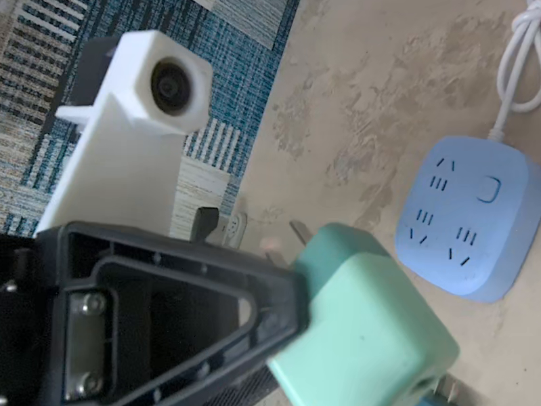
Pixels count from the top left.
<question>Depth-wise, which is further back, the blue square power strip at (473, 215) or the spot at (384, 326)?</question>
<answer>I think the blue square power strip at (473, 215).</answer>
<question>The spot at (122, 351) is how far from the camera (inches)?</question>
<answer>Approximately 6.0in.</answer>
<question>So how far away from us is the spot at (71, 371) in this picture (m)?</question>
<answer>The camera is 0.146m from the spot at (71, 371).</answer>
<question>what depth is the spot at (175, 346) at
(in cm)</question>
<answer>Close to 16.3cm.</answer>
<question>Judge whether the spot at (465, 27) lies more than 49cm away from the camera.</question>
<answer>No</answer>
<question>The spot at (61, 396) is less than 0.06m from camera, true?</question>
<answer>No</answer>
